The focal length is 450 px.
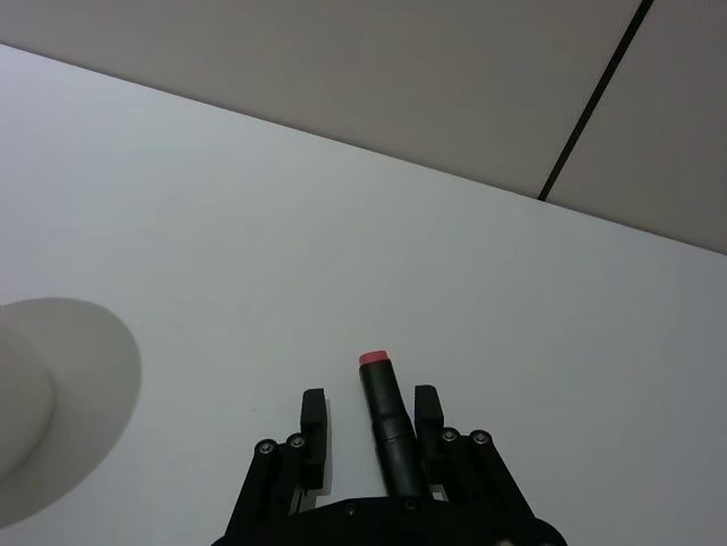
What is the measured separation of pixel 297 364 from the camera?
190 millimetres

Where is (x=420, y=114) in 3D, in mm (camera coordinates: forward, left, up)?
(259, -36, 92)

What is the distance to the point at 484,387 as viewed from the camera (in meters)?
0.19

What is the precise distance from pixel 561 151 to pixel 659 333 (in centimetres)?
10.6

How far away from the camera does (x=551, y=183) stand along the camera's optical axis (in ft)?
0.85

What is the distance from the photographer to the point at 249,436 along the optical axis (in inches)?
6.79

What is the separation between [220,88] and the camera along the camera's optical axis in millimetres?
293

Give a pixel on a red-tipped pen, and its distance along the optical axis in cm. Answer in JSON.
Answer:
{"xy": [386, 425], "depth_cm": 15.7}

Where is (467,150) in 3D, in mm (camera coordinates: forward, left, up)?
(265, -64, 73)

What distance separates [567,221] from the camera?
229mm

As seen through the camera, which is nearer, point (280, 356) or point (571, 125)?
point (280, 356)

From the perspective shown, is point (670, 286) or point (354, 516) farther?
point (670, 286)

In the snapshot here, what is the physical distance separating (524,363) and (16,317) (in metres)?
0.22

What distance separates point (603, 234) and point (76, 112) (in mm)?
297

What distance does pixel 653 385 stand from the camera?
195 mm

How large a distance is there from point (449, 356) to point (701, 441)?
0.11 metres

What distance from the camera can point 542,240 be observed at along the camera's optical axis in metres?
0.22
